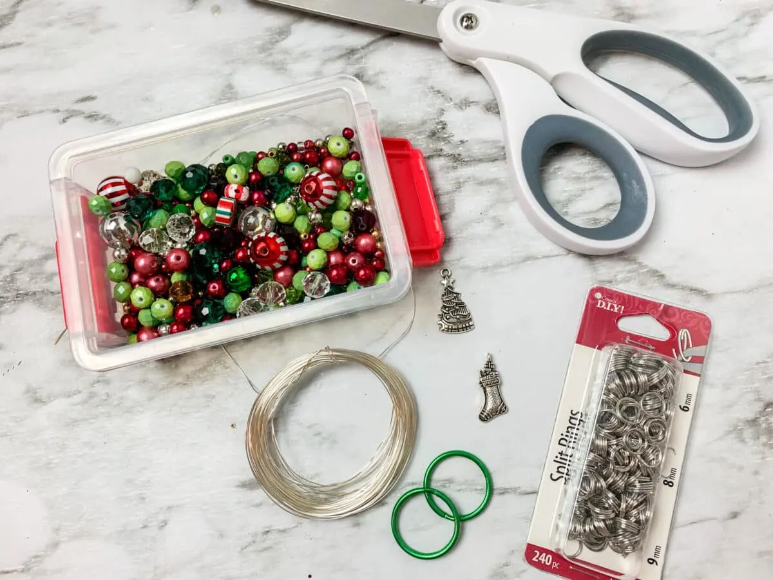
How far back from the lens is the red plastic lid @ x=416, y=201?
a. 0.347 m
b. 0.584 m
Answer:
a.
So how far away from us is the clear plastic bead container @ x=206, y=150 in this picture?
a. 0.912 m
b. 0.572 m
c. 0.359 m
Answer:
c.
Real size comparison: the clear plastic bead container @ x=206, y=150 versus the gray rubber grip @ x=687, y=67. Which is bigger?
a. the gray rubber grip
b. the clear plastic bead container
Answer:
b.
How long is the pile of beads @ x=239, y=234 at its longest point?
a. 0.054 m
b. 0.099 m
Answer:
b.
